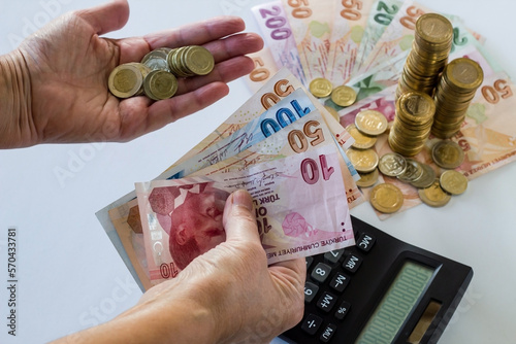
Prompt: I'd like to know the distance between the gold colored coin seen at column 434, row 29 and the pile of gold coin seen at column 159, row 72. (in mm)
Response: 188 millimetres

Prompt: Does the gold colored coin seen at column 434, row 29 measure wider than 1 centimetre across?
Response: yes

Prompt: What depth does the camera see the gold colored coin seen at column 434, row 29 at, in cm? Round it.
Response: 59 centimetres

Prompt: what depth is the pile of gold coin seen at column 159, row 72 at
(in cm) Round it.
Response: 60 centimetres

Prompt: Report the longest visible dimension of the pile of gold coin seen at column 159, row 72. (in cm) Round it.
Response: 7 centimetres

